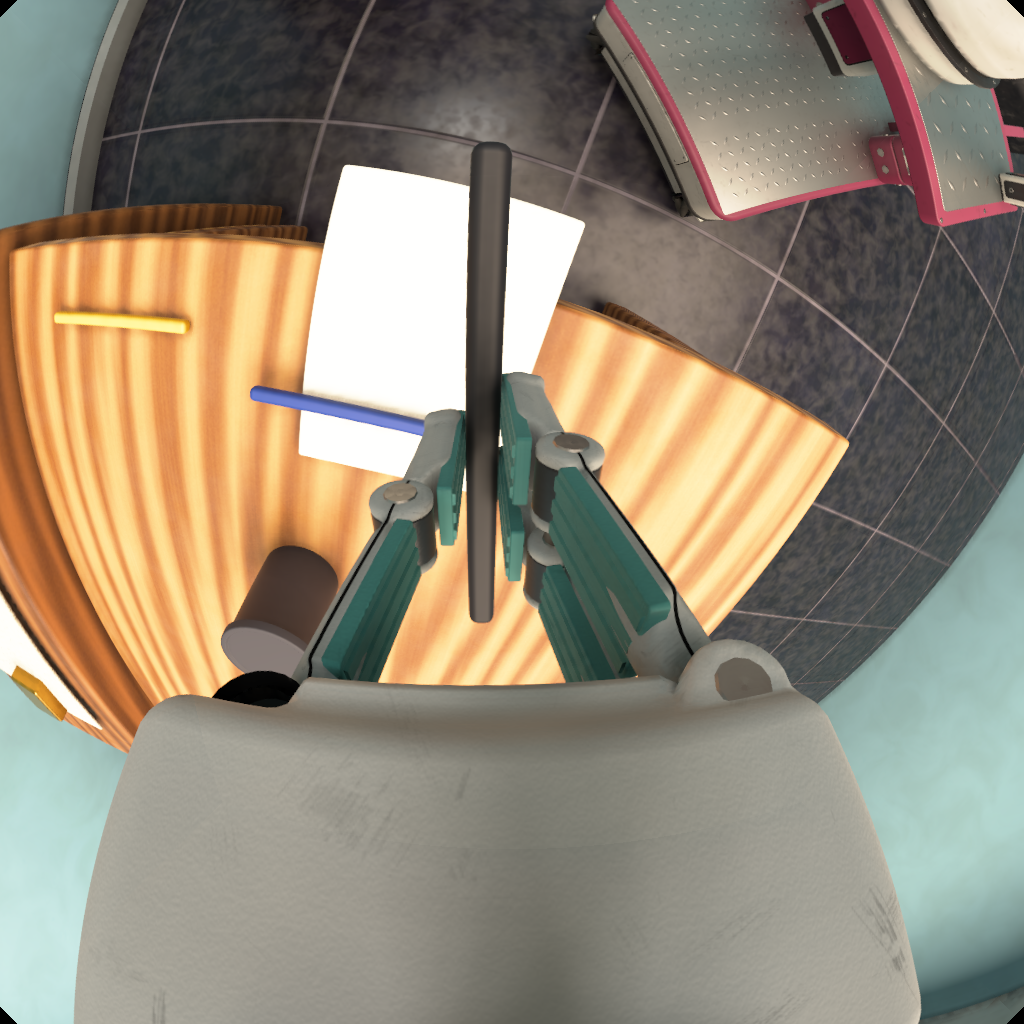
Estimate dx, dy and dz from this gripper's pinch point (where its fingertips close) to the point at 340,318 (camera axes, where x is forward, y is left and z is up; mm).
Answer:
(123, 106, 114)

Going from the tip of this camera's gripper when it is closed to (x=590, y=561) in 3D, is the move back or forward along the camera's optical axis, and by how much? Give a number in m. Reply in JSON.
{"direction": "back", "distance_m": 0.057}

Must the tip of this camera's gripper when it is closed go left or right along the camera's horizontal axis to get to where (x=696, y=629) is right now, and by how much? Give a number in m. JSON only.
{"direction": "right", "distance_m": 0.035}

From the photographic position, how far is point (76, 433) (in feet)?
0.914

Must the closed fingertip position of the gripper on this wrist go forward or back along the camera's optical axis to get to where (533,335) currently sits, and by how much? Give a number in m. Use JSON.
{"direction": "forward", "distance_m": 0.141}

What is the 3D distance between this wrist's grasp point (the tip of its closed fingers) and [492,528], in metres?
0.033

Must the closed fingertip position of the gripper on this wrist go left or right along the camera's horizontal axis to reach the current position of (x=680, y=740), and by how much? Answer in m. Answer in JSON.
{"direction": "right", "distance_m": 0.025}

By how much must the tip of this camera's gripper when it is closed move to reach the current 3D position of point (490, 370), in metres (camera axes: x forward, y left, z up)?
(-0.010, -0.003, 0.025)

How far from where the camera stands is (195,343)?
256 millimetres

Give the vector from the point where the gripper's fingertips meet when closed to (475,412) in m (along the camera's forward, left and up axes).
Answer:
(-0.002, 0.002, 0.014)

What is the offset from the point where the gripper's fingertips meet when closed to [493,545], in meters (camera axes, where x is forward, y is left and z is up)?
(0.030, -0.002, -0.029)

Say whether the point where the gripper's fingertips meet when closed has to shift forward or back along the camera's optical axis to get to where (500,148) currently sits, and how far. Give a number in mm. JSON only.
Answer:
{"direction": "back", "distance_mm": 47}

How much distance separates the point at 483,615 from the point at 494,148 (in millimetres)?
169

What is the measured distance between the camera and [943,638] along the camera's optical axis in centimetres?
170.2

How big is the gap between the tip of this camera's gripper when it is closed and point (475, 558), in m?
0.047

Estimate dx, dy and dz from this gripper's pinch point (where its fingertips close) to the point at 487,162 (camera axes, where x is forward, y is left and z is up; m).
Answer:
(-0.045, -0.003, 0.073)

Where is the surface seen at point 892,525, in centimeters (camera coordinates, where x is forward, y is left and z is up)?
(147.4, -180.8, -6.4)

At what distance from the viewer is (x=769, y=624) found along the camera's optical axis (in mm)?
1794
